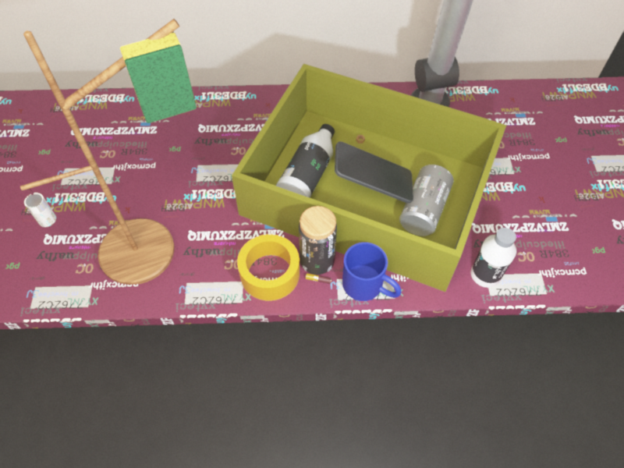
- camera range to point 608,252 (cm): 104.9
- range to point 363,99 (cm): 113.3
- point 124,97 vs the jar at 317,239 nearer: jar at 317,239
